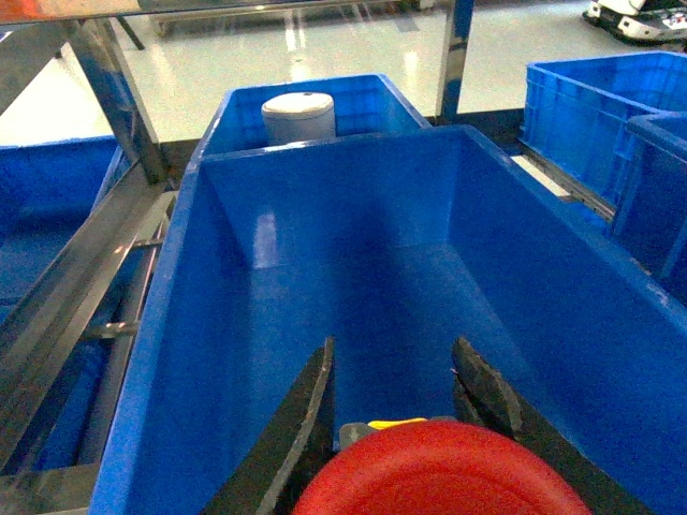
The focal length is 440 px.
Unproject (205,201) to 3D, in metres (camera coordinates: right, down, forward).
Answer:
(-0.165, -0.075, 0.489)

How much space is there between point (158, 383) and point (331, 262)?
0.377 meters

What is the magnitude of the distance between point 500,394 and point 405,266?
0.527 m

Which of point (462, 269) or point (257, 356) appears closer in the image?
point (257, 356)

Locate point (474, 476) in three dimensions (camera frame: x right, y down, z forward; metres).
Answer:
(0.020, 0.035, 0.072)

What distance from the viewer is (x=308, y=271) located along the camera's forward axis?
0.607 metres

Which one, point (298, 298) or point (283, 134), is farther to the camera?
point (283, 134)

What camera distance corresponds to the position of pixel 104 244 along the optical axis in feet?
2.354

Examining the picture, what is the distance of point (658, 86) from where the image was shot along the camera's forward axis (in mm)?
961

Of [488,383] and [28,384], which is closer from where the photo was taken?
[488,383]

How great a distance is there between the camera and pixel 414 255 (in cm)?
61.7

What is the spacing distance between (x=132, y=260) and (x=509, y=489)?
2.667ft

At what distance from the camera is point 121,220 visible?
79.5cm

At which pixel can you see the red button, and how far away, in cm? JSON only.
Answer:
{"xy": [440, 472], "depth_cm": 6.1}

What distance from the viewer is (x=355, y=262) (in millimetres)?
615

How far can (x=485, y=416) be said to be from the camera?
7.4cm

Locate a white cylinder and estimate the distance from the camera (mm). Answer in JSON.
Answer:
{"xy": [298, 117], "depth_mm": 825}

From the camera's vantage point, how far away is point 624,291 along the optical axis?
0.306 m

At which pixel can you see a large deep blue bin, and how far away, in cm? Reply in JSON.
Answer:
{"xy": [162, 355], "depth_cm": 27.9}

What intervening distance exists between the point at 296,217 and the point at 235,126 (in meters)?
0.360
